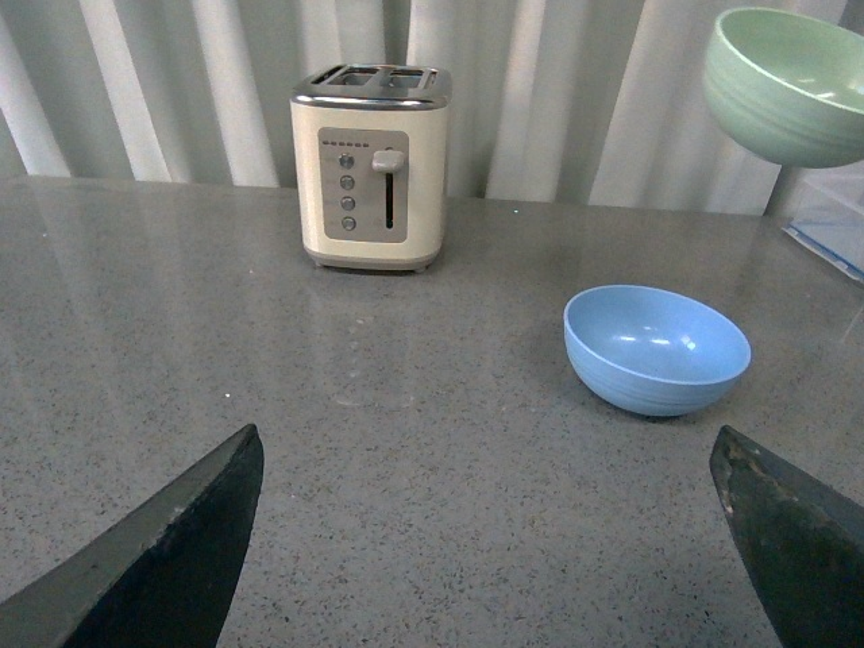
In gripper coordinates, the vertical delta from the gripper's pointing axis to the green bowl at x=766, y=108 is 1 inch up.
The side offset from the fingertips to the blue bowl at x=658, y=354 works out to 7 inches to the right.
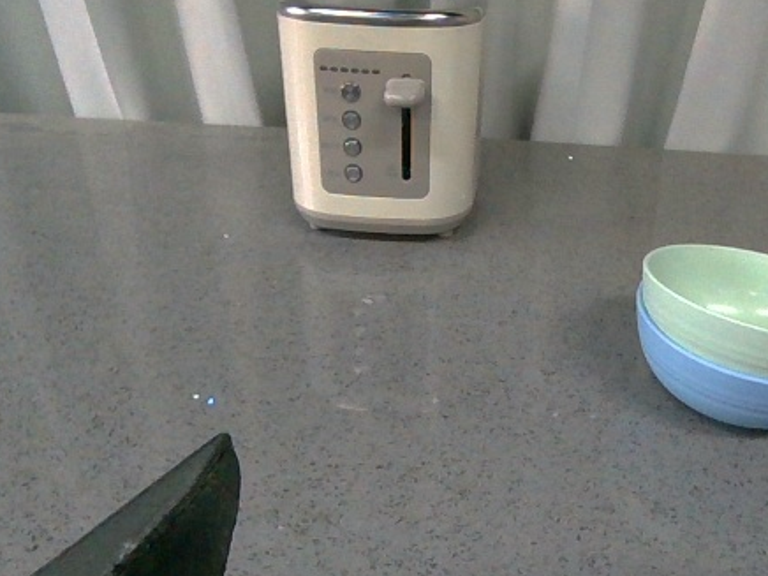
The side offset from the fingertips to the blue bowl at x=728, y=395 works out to 5 inches to the right.
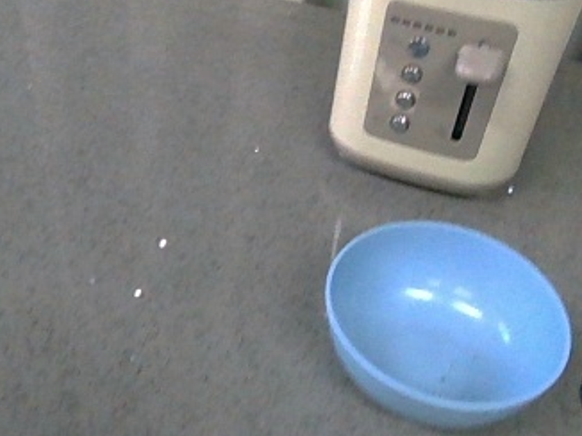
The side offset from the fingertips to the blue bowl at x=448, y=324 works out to 6 inches to the right.
